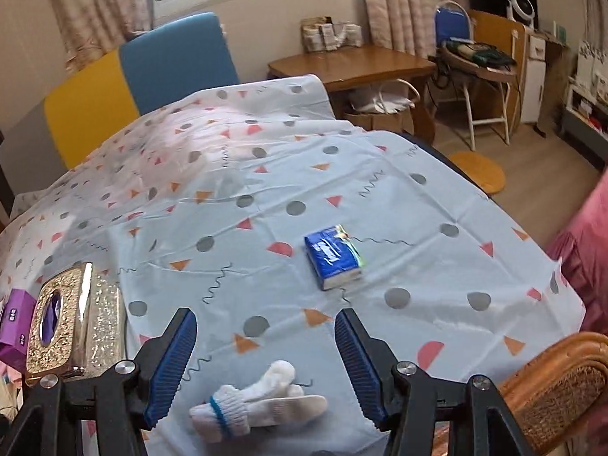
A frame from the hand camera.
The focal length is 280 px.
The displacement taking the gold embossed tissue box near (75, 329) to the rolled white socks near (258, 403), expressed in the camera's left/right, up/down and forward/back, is 205 millimetres to the right, 50 millimetres down and 23 millimetres back.
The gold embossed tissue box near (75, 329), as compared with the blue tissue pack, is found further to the left in the image.
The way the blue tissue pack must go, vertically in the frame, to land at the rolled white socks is down.
